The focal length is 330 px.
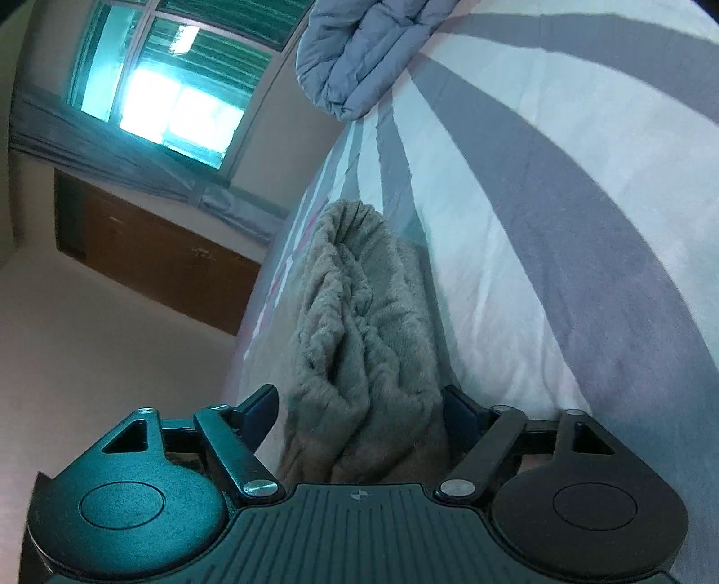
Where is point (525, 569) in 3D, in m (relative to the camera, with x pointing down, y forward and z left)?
(0.039, 0.034, -0.024)

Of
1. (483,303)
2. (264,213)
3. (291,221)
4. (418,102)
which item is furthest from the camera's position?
(264,213)

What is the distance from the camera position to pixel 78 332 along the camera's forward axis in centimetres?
188.1

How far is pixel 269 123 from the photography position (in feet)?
4.864

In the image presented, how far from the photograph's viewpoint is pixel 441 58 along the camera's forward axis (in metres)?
0.436

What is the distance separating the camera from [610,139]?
124 mm

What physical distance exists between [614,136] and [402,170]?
0.279 meters

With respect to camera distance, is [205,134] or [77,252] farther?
[77,252]

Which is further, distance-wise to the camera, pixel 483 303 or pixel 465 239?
pixel 465 239

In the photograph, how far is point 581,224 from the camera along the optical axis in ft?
0.433

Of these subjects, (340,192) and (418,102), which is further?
(340,192)

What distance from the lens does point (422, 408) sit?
0.120 metres

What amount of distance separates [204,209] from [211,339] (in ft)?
4.074

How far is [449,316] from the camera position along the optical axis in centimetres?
20.0

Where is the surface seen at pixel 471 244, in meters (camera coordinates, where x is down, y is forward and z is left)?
(-0.043, 0.208, -0.070)

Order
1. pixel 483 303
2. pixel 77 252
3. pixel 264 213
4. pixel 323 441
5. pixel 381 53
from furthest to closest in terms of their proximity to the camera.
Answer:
pixel 77 252 > pixel 264 213 > pixel 381 53 > pixel 483 303 > pixel 323 441

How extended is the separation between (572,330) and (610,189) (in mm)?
72

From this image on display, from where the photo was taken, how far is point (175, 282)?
2242 millimetres

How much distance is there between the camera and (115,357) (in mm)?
2001

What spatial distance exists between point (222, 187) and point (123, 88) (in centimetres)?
95.3

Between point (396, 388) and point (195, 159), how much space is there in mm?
2060

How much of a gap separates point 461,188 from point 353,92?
1.977ft

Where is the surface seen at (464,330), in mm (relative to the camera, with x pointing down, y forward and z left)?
(12, 184, -58)
